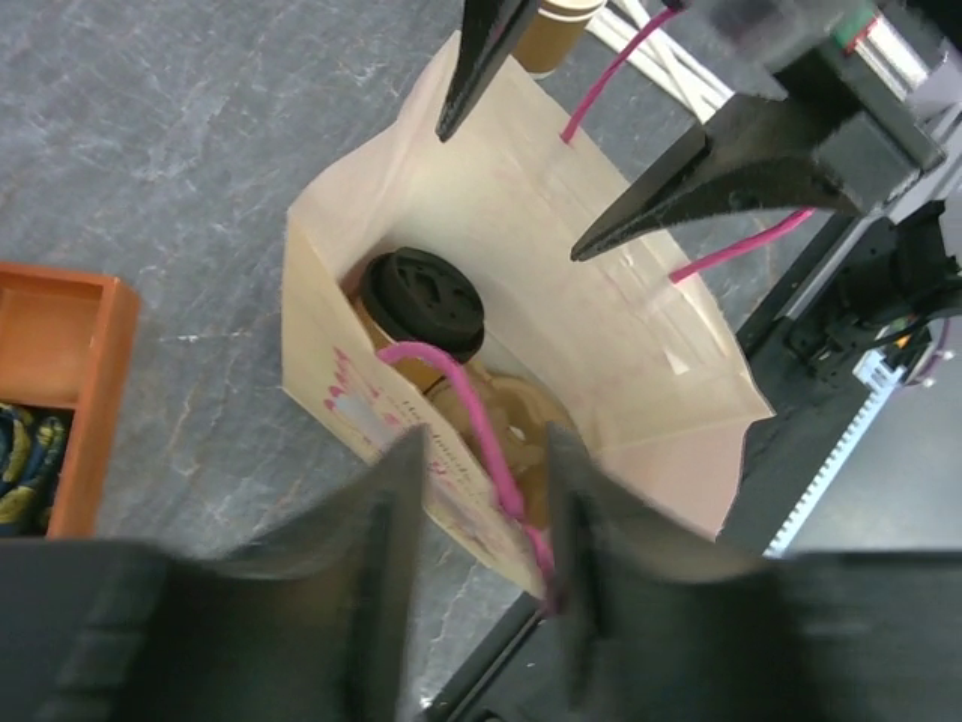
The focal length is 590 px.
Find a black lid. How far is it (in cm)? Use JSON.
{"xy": [415, 294], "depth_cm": 34.9}
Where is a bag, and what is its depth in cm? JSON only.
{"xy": [633, 349], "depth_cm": 31.8}
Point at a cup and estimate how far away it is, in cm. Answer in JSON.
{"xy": [559, 23], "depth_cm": 47.2}
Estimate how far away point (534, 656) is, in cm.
44.7
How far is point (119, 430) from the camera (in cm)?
41.7
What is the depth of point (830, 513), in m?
0.53
